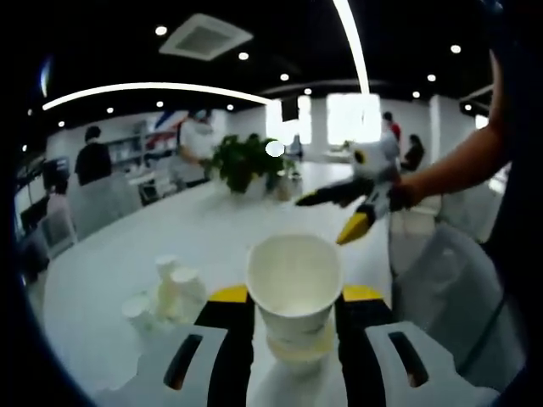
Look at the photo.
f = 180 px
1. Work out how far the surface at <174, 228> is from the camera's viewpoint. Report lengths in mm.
It's roughly 570 millimeters from the lens.
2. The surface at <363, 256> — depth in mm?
Roughly 400 millimeters.
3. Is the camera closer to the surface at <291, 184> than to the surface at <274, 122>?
Yes.
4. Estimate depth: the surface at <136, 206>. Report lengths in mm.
1933 millimeters or so.
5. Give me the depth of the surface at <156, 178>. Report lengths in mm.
Around 2051 millimeters.
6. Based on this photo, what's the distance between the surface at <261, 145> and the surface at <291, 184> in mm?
My estimate is 219 millimeters.
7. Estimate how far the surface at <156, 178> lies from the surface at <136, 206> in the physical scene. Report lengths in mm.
The distance is about 536 millimeters.
